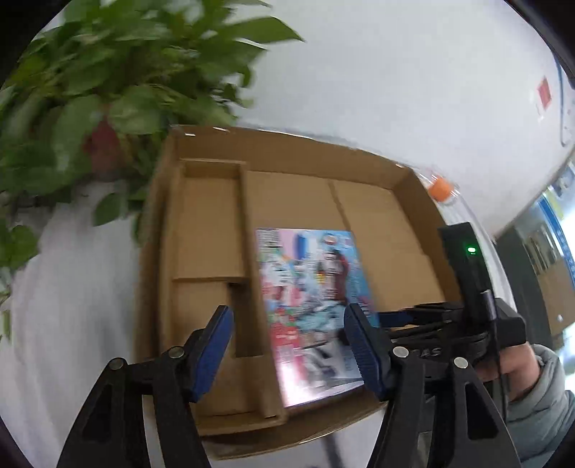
less depth (the spot at pixel (x=356, y=297) vs the spot at pixel (x=160, y=371)) ... The spot at pixel (x=160, y=371)
the spot at pixel (x=173, y=363) or the spot at pixel (x=385, y=196) farther away ... The spot at pixel (x=385, y=196)
additional distance the spot at pixel (x=352, y=212) beyond the spot at pixel (x=239, y=300) ... 4.2 inches
the spot at pixel (x=160, y=371)–the spot at pixel (x=385, y=196) distance ... 14.6 inches
range to the spot at pixel (x=331, y=218) ... 10.4 inches
range the spot at pixel (x=331, y=218) to the spot at pixel (x=173, y=363) ... 9.2 inches
